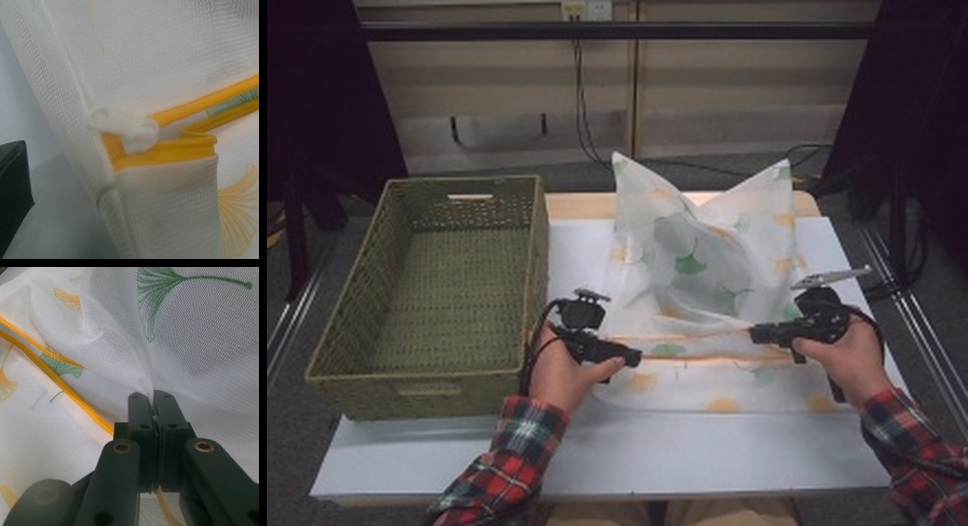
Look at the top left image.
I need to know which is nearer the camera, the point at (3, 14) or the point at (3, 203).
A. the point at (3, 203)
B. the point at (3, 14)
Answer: A.
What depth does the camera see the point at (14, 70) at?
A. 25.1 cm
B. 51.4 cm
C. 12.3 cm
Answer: C.
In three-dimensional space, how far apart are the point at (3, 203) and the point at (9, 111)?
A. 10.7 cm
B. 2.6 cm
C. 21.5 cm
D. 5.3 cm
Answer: D.
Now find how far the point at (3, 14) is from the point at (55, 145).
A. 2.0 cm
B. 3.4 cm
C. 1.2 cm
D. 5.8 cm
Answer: D.
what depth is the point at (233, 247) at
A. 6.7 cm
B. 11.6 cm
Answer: B.
